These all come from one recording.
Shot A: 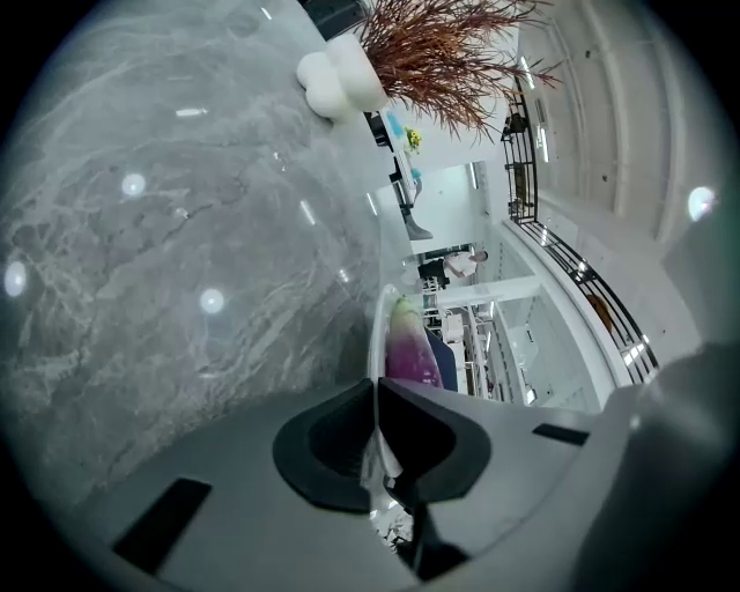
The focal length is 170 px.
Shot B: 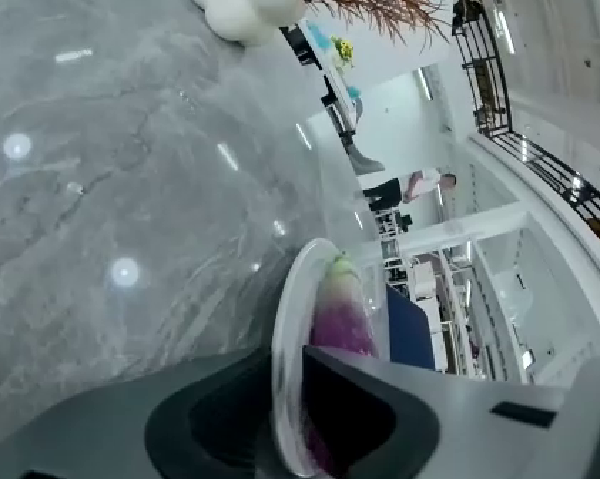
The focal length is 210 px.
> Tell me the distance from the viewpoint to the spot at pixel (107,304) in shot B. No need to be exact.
6 cm
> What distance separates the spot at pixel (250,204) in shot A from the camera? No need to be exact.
8 cm
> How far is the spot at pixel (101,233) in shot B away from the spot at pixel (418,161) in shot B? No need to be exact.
645 cm
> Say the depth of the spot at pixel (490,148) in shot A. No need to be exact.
193 cm
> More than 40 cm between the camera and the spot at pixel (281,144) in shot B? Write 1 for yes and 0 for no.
0
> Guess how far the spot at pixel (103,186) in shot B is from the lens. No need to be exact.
6 cm
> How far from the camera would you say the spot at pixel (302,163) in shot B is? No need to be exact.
25 cm
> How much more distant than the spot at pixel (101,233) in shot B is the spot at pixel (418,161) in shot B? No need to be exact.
518 cm
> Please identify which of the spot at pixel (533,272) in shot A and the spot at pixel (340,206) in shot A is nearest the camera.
the spot at pixel (340,206) in shot A
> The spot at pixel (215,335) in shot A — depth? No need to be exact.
6 cm
